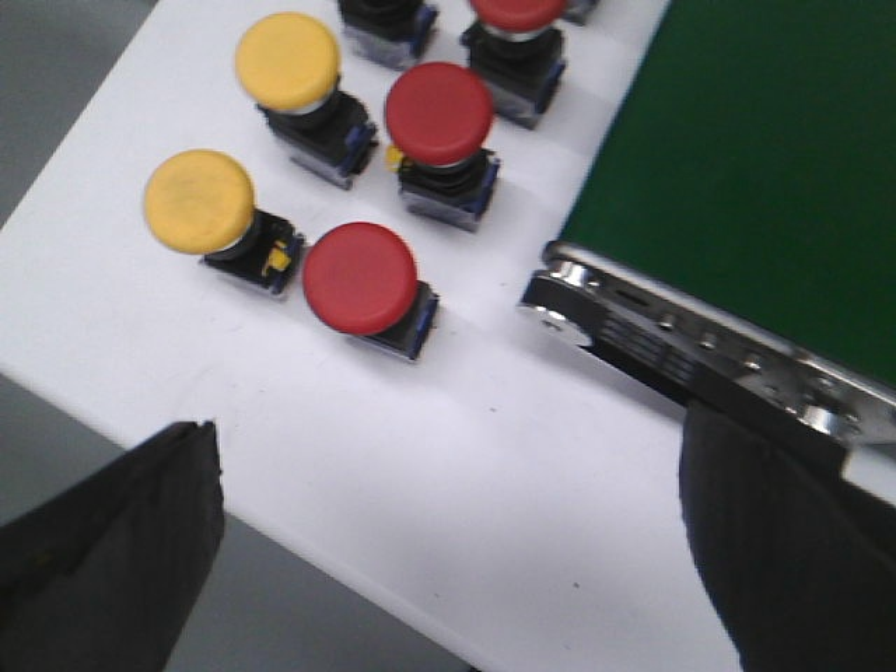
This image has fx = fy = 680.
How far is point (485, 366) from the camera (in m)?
0.289
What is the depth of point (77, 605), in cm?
6.6
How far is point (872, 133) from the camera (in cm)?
22.9
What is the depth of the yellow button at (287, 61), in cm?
24.2
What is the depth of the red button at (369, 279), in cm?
22.3
